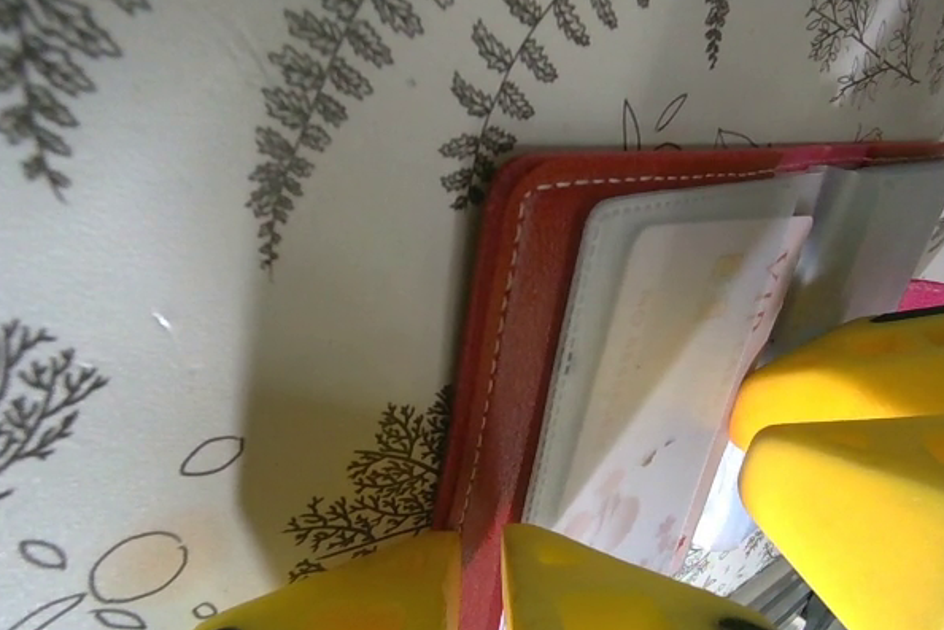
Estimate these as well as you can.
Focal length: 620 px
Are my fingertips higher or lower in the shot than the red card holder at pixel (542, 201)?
lower
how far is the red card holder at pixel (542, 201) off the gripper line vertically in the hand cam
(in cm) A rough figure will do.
5 centimetres up
